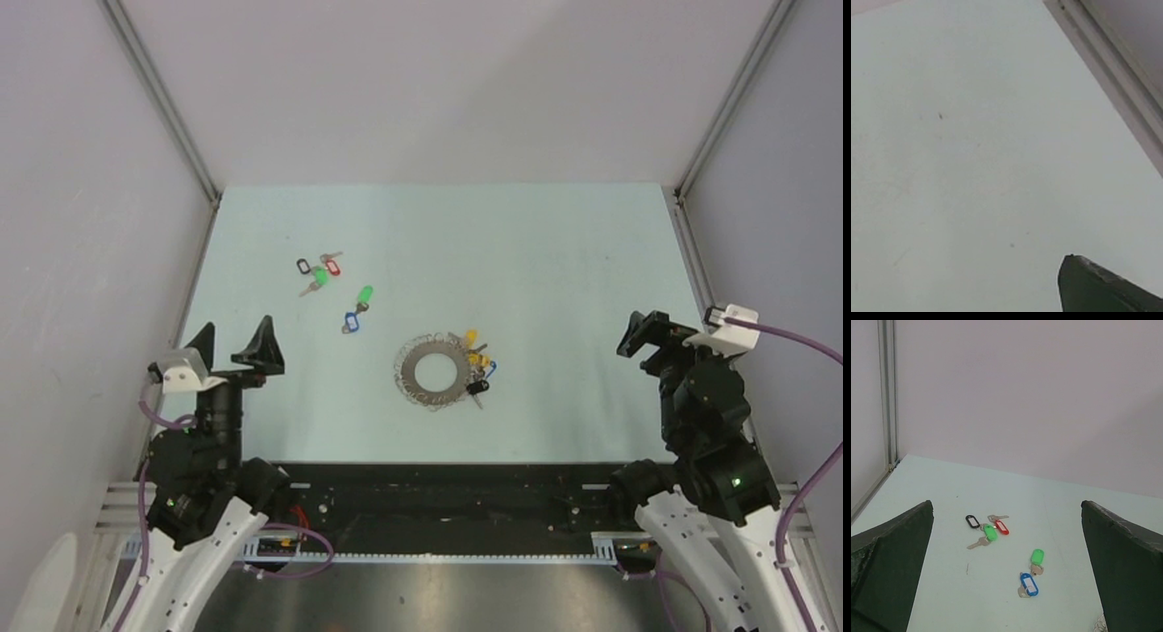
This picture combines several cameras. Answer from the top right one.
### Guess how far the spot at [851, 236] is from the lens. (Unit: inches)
18.8 in

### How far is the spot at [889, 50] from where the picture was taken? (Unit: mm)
651 mm

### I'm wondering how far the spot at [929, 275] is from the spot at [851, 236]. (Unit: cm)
9.1 cm

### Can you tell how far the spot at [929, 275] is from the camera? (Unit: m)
0.448 m

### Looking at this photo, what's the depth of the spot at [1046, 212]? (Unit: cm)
48.8 cm

